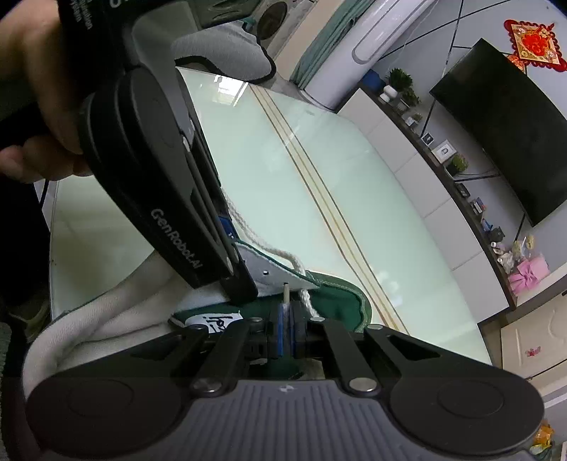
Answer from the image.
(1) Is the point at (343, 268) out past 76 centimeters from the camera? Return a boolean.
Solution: False
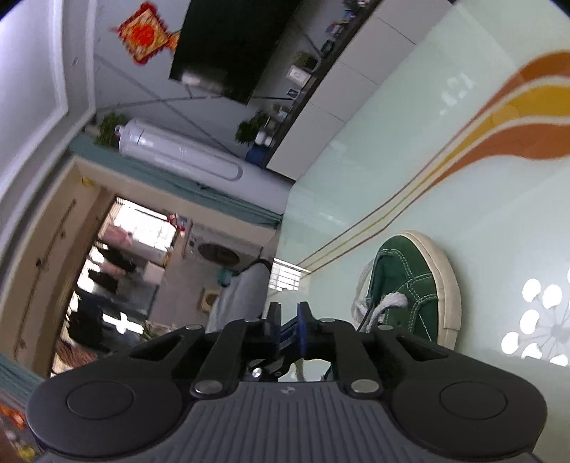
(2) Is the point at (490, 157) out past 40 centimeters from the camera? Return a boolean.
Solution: False
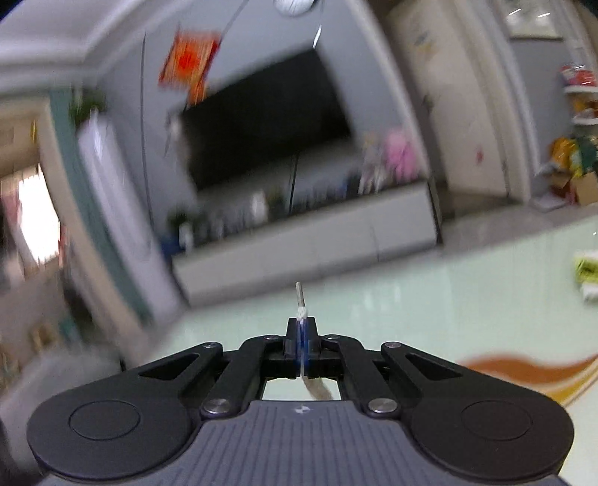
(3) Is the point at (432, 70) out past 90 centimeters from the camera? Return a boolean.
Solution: True
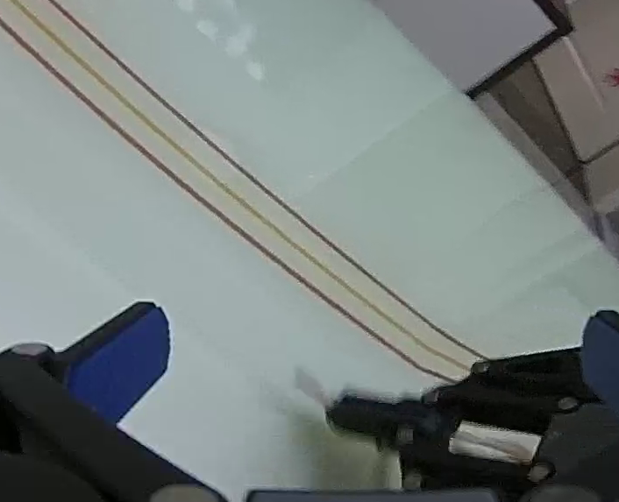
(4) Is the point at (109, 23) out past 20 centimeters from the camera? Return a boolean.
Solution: True
